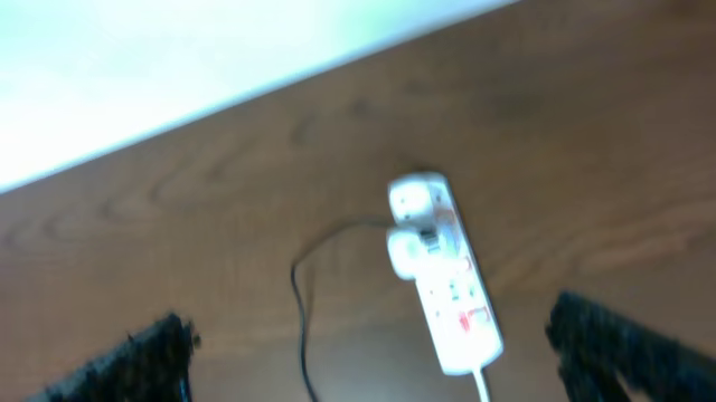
What distance lies between the white adapter located at column 429, row 245 and the tips of the gripper? Answer in a sentence. -> It's 27.7 centimeters.
